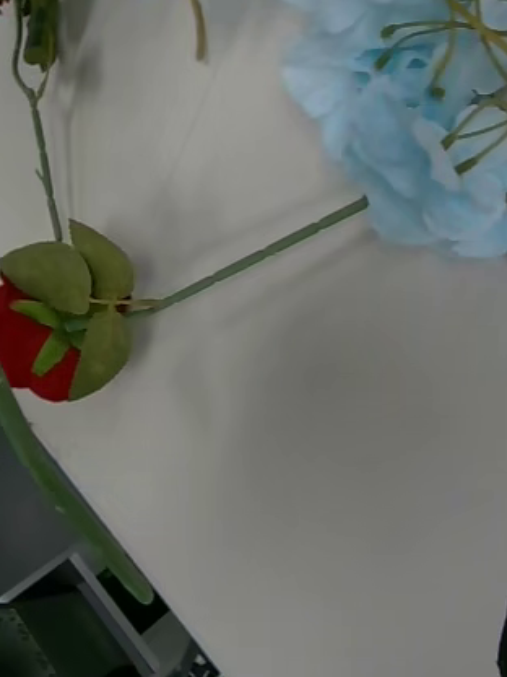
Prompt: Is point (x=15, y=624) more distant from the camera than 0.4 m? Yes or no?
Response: Yes.

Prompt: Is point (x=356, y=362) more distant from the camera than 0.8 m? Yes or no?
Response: No.

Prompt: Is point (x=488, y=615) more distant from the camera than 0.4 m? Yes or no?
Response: No.

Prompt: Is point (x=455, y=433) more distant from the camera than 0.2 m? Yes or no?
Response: Yes.

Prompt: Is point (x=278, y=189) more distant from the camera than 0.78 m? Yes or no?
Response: No.

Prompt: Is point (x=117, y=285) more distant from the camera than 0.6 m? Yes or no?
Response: No.

